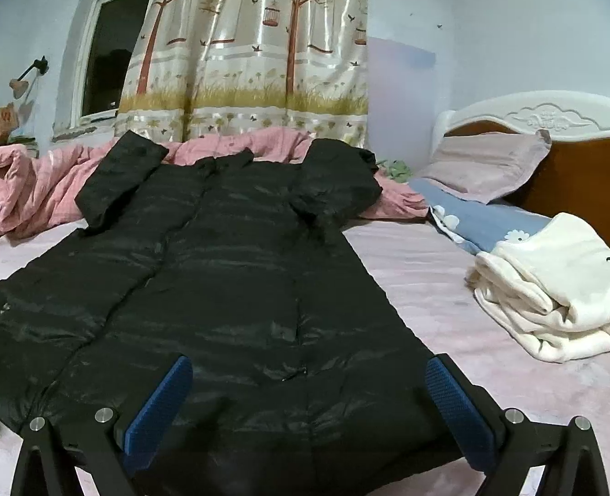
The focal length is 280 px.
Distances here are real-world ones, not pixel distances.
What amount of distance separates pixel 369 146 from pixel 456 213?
0.853 m

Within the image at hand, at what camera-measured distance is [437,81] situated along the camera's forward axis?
1.228 m

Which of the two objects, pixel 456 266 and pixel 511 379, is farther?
pixel 456 266

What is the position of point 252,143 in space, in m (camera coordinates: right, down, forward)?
(-0.155, -0.312, 0.783)

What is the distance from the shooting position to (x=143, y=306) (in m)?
0.230

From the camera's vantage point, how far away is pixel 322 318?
234mm

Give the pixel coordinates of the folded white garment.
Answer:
[562,295]

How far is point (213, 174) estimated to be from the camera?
0.585m

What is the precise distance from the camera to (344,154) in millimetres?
630

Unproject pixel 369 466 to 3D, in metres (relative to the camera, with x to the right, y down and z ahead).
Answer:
(0.028, 0.096, 0.094)

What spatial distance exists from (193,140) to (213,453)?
84.9 cm

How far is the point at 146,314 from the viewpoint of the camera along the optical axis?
0.218 meters

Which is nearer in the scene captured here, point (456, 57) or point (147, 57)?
point (147, 57)

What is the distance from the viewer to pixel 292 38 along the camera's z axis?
106.1cm

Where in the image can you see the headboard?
(608, 180)

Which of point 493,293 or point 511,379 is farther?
point 493,293

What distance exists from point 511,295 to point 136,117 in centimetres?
143.1

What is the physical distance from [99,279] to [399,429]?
33.3 cm

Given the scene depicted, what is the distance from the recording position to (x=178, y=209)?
0.469 meters
